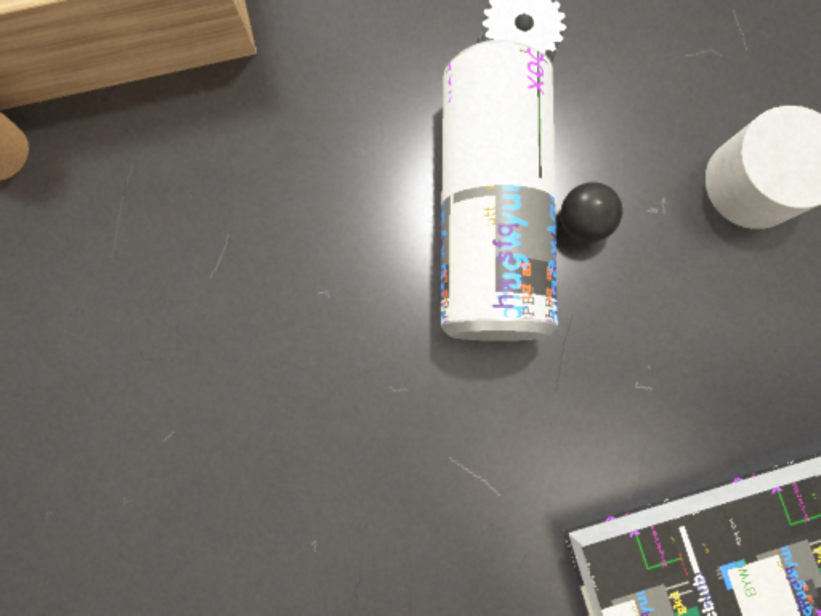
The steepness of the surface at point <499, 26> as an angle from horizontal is 0 degrees.
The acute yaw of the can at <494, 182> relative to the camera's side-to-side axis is 89 degrees.
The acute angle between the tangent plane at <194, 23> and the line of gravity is 0 degrees.
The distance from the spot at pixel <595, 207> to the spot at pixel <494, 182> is 56 mm.
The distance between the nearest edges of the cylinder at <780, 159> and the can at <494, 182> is 88 mm.
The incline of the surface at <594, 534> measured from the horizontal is 89 degrees.
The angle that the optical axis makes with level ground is 81 degrees.
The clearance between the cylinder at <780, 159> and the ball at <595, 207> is 54 mm.
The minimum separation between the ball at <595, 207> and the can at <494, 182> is 8 mm.
